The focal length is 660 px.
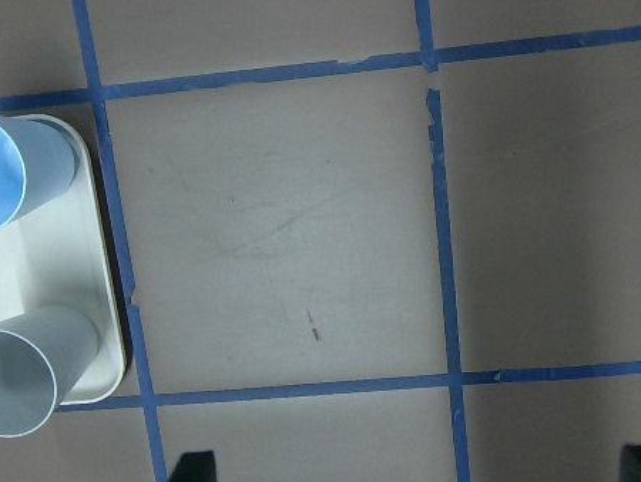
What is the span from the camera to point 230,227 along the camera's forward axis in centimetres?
49.3

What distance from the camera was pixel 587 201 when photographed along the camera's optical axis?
45.6 cm

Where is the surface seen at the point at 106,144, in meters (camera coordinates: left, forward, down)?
(0.156, 0.492, -0.071)

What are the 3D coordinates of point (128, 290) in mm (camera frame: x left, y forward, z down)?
(146, 515, 37)

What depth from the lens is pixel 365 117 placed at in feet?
1.52

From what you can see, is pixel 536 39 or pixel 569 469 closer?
pixel 536 39

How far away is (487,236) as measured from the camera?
0.47 metres

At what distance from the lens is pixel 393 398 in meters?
0.51

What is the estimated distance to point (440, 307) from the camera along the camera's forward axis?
0.49 metres

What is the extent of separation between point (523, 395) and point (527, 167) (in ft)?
0.57

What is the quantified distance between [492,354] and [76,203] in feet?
1.08

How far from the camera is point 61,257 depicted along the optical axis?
513mm

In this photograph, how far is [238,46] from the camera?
463 millimetres

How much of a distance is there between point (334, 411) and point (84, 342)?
19.3cm

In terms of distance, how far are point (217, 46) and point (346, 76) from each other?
3.68 inches

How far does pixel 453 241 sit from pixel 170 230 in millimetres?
210

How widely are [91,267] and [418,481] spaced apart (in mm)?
302

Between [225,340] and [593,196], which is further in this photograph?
[225,340]

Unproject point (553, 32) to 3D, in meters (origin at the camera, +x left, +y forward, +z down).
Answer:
(-0.158, 0.434, -0.142)

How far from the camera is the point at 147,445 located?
0.54m

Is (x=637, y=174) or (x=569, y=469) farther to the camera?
(x=569, y=469)
